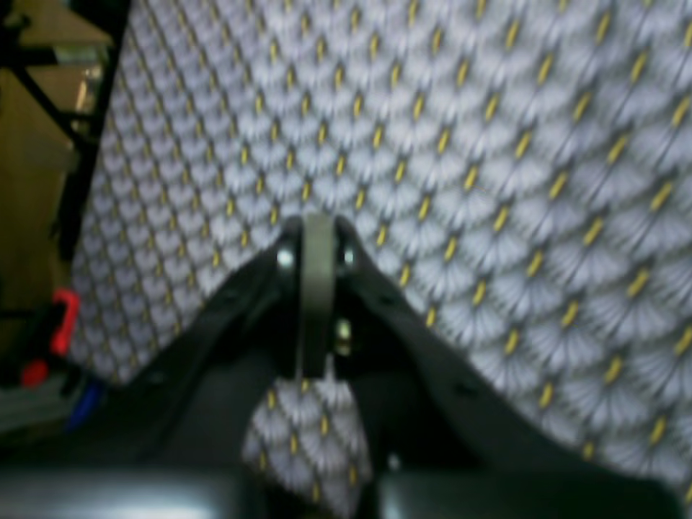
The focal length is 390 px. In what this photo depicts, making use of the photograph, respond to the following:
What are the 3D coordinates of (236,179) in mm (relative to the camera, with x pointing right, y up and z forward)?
(-81, 59, 280)

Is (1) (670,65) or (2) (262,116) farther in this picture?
(2) (262,116)

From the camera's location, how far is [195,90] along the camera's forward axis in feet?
1.038

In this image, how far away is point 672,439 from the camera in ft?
0.529

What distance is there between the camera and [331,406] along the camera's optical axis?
0.224 meters

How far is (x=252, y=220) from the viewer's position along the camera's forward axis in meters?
0.268

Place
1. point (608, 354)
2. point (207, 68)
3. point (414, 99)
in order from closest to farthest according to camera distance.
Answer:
point (608, 354), point (414, 99), point (207, 68)

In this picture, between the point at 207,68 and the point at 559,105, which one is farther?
the point at 207,68

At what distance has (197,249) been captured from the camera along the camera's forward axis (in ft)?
0.938

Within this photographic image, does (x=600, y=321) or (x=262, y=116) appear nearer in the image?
(x=600, y=321)

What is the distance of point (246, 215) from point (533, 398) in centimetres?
20.0

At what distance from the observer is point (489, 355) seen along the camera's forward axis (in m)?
0.192

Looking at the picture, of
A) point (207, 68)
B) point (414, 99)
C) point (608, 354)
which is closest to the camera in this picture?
point (608, 354)

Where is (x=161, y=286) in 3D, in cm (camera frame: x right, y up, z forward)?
(-14.6, -2.1, 29.7)

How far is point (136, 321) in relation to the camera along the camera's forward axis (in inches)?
11.96

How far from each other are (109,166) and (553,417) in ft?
1.296

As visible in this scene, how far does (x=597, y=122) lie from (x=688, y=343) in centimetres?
10.1

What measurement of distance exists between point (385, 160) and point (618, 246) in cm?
12.0

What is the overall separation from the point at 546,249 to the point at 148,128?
326mm

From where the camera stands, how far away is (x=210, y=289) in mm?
274

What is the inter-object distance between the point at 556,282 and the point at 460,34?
14.5 cm

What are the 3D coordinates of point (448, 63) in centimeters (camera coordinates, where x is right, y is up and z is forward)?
(5.6, 10.9, 22.6)

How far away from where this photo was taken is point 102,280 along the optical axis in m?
0.331
